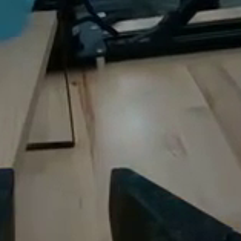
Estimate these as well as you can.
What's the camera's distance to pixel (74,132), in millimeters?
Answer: About 550 millimeters from the camera.
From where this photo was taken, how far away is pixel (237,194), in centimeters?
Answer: 44.6 centimeters from the camera.
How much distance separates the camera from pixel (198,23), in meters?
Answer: Pixel (198,23) sits about 0.761 meters away.
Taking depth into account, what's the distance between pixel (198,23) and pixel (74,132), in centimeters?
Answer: Looks like 30.9 centimeters.
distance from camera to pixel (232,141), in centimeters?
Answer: Close to 52.0 centimeters.
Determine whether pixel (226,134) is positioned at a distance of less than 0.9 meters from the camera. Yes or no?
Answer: Yes
